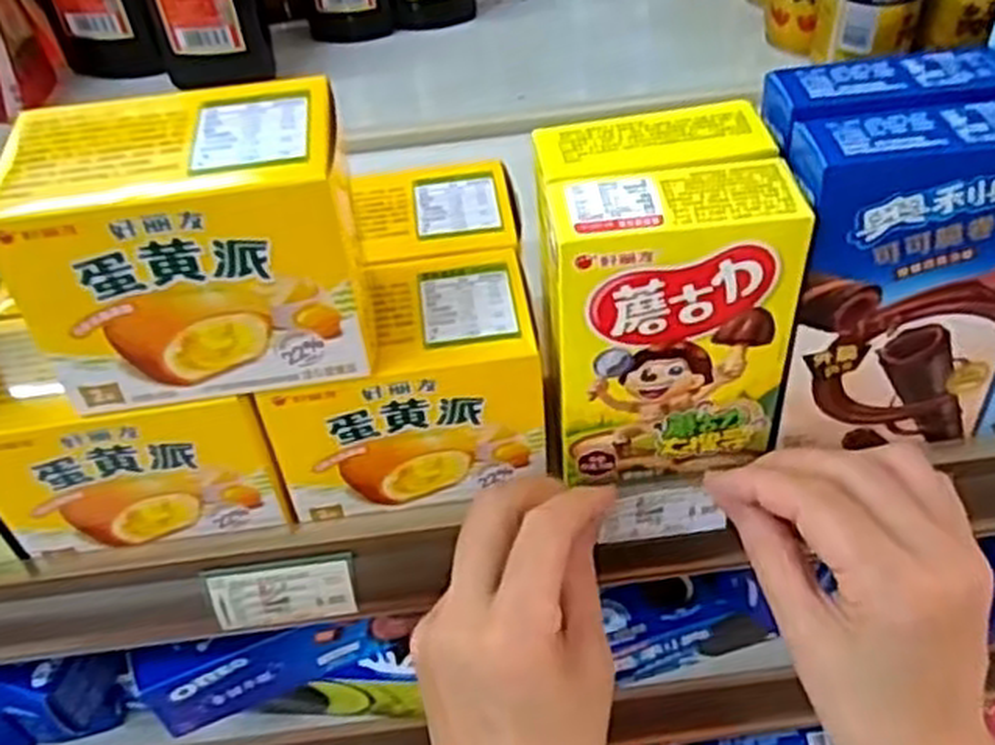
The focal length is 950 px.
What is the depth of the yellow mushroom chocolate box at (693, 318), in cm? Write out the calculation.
Opposite edges: (676, 168), (676, 474)
True span ≈ 11.8 cm
Span in the image = 474 − 168 = 306 px
Depth = focal length × true span / span in the image = 950 × 11.8 / 306 = 36.6 cm
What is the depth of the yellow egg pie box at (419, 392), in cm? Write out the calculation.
Opposite edges: (255, 405), (541, 361)
True span ≈ 11.9 cm
Span in the image = √((541 − 255)² + (405 − 361)²) = 289 px
Depth = focal length × true span / span in the image = 950 × 11.9 / 289 = 39.1 cm
